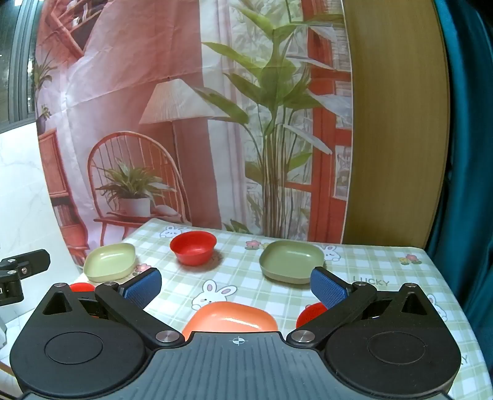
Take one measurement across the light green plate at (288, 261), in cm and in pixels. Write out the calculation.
Actual span ≈ 14.9 cm
Edge pixels: (259, 258), (320, 266)
Apparent span = √((320 − 259)² + (266 − 258)²) = 62 px
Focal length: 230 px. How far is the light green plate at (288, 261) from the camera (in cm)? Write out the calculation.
Depth = focal length × actual span ÷ apparent span = 230 × 14.9 ÷ 62 = 55.3 cm
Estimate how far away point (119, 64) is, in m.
0.555
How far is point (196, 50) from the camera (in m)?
0.510
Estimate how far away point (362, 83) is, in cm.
47.9
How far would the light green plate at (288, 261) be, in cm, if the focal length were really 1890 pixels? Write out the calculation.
Depth = focal length × actual span ÷ apparent span = 1890 × 14.9 ÷ 62 = 454.2 cm
